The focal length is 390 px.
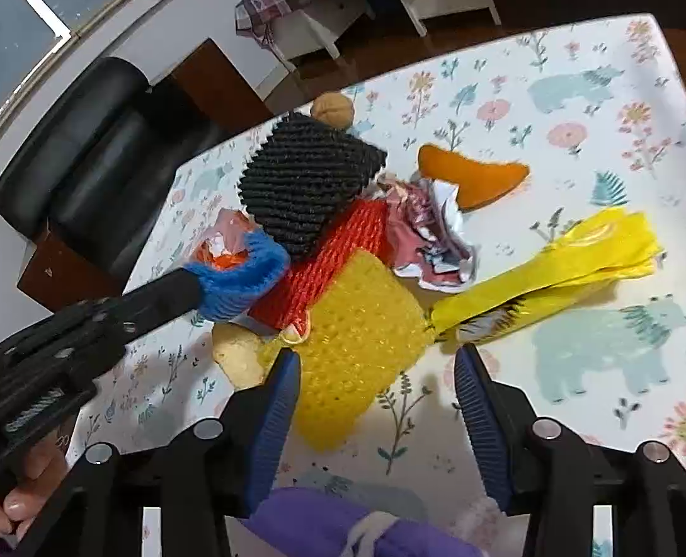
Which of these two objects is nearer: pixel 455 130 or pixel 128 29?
pixel 455 130

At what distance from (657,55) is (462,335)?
21.9cm

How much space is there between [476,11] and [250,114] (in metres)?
1.057

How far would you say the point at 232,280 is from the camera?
167 millimetres

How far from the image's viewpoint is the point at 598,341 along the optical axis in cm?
12.4

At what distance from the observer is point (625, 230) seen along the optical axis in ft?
0.376

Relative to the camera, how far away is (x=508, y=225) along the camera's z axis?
0.175m

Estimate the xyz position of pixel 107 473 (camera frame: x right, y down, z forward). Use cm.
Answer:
(-5.0, 4.1, 6.3)

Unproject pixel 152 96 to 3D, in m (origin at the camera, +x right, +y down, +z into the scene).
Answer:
(-0.643, -0.584, 1.071)

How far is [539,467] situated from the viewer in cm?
6.6

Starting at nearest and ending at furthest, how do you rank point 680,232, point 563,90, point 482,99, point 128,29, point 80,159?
point 680,232 < point 563,90 < point 482,99 < point 80,159 < point 128,29

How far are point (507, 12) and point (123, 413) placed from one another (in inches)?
58.06

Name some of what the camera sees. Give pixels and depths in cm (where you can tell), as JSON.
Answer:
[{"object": "orange peel", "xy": [469, 173], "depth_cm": 17.4}, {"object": "walnut", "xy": [332, 110], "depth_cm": 27.9}, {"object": "yellow net", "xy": [355, 344]}, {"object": "red net", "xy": [336, 255]}, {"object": "long yellow bag", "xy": [557, 274], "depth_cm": 12.1}, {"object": "crushed foil wrapper", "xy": [425, 236], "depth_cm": 15.4}]

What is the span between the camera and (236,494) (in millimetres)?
66

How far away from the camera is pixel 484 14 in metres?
1.228

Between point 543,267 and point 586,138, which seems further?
point 586,138

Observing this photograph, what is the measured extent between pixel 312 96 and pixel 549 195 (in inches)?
65.37

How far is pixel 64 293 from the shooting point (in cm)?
84.9
